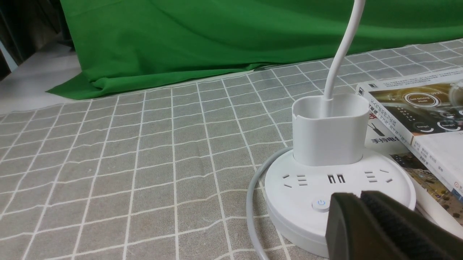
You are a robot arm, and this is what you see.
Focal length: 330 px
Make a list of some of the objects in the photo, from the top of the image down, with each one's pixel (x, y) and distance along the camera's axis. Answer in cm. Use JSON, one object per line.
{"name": "green cloth", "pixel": [121, 46], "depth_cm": 61.0}
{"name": "white plastic holder", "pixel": [339, 138], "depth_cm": 30.6}
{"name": "white round power strip", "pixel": [298, 195], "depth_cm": 29.4}

